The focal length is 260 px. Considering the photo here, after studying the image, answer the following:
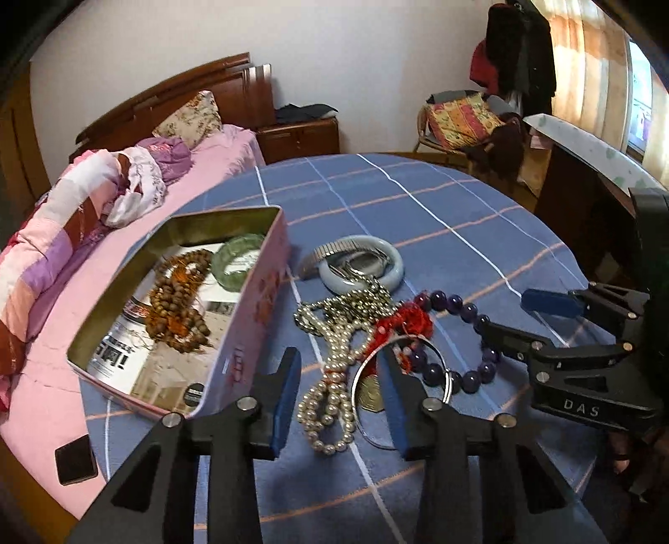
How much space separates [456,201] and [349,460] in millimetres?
323

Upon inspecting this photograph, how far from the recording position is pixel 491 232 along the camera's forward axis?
25.7 centimetres

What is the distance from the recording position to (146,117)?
1194 mm

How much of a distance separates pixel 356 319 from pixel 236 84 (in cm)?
189.3

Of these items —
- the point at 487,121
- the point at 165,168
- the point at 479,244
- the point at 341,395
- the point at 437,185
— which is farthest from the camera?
the point at 487,121

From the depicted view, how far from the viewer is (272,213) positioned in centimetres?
23.4

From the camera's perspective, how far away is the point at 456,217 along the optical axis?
28.3 cm

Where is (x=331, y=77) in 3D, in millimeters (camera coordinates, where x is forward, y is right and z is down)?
(1467, -44, -1606)

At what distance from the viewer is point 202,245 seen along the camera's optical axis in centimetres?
26.5

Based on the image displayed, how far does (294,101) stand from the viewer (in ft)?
5.203

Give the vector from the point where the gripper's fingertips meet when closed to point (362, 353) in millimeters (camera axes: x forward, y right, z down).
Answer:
(40, 17, 9)

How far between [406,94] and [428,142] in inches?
34.95

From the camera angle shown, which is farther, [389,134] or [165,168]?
[389,134]

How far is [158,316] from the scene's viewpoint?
0.177 metres

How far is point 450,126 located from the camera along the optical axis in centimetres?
113.0

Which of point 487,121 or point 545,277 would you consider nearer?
point 545,277

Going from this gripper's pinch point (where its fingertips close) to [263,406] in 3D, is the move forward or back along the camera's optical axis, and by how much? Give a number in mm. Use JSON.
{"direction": "back", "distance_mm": 55}

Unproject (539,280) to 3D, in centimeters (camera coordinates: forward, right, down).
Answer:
(20.0, 20.3, -0.9)

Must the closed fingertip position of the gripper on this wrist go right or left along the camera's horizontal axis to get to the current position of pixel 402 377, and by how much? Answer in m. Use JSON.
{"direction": "right", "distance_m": 0.025}

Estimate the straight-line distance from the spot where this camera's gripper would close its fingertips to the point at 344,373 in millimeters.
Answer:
37

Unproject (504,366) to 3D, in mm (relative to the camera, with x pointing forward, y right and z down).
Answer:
(152, 121, 56)

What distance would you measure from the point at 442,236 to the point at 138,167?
1143mm

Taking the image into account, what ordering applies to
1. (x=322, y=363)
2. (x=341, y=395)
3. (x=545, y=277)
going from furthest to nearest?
(x=545, y=277)
(x=322, y=363)
(x=341, y=395)

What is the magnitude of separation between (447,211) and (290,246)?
19.7 centimetres

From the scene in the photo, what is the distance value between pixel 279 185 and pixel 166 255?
0.638 ft

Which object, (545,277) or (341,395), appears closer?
(341,395)

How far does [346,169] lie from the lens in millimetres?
383
